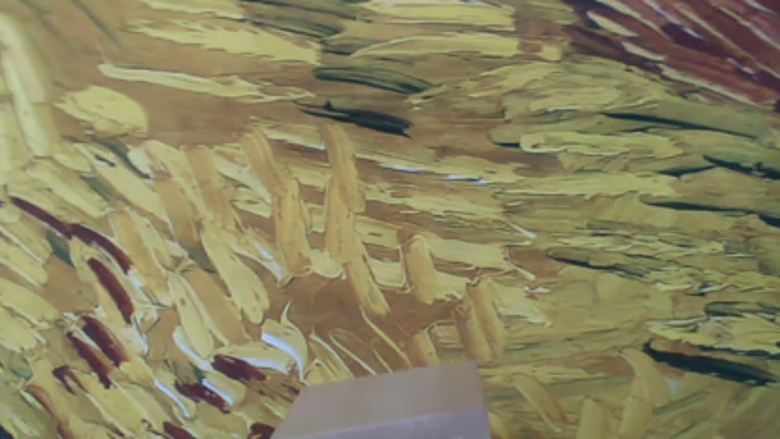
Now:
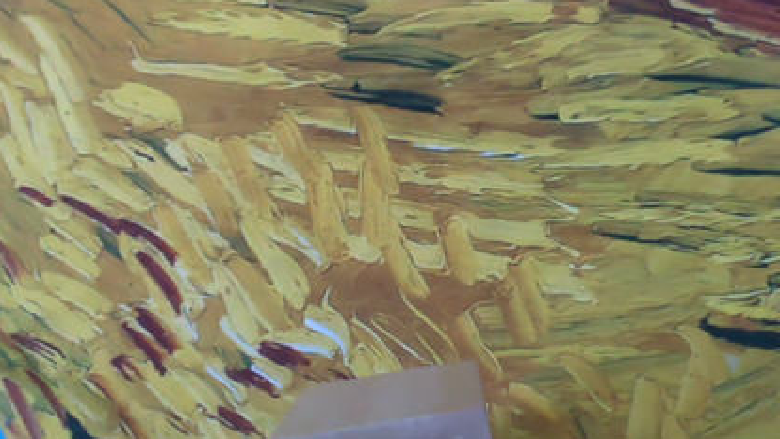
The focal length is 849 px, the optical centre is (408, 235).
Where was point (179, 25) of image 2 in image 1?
[153, 33]
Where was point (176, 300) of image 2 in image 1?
[127, 310]
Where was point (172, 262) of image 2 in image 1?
[125, 271]
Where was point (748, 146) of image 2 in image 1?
[690, 182]
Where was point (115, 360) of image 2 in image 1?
[57, 371]
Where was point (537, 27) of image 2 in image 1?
[504, 61]
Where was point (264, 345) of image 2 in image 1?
[218, 359]
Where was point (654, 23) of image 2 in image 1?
[610, 65]
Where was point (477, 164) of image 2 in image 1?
[441, 187]
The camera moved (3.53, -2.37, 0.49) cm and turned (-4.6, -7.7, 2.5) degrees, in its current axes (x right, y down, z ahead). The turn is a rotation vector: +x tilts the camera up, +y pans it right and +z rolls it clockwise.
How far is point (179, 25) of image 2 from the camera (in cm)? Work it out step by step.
Match in image 1: (153, 33)
Lens distortion: small
Without the rotation = (153, 33) rotated by (4.6, 7.7, -2.5) degrees = (259, -24)
Parallax in x = 259 - 179 = 80 px
Pixels from centre = 259 - 408 = -149 px
Depth = (focal length * move right - pixels from centre * move ahead) / parallax = (849 * 3.53 - (-149) * 0.49) / 80 = (2996.97 - (-73.01)) / 80 = 3069.98 / 80 = 38.4 cm
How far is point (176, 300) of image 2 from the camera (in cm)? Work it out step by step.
Match in image 1: (127, 310)
Lens distortion: small
Without the rotation = (127, 310) rotated by (4.6, 7.7, -2.5) degrees = (252, 249)
Parallax in x = 252 - 176 = 76 px
Pixels from centre = 252 - 408 = -156 px
Depth = (focal length * move right - pixels from centre * move ahead) / parallax = (849 * 3.53 - (-156) * 0.49) / 76 = (2996.97 - (-76.44)) / 76 = 3073.41 / 76 = 40.4 cm
